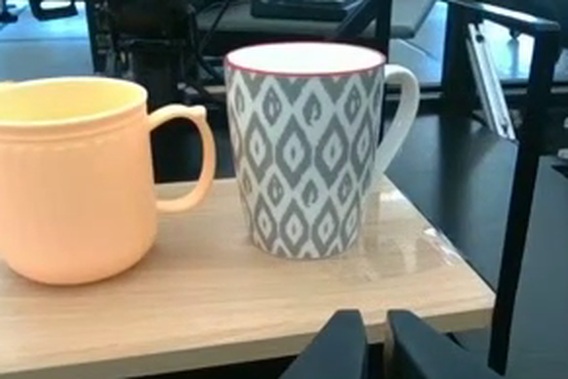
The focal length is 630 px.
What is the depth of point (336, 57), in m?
0.334
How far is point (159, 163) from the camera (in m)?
0.611
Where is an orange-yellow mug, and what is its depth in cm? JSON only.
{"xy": [59, 178], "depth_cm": 28.9}
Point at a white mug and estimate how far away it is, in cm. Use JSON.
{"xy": [303, 147], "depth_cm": 31.5}
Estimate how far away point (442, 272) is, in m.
0.339
